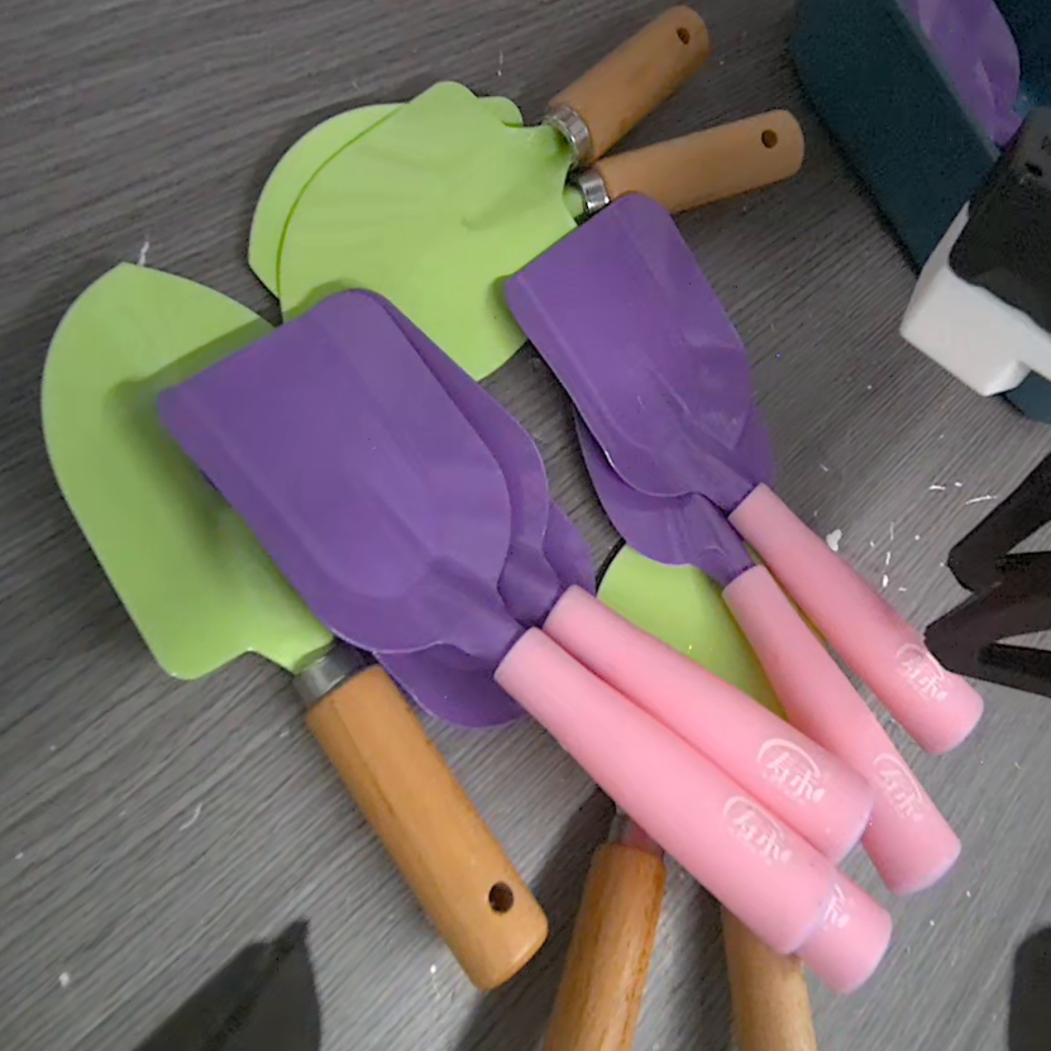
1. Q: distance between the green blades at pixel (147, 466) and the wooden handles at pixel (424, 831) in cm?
10.5
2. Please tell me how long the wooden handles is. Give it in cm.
7.9
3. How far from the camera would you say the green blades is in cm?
20.1
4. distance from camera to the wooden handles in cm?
20.5
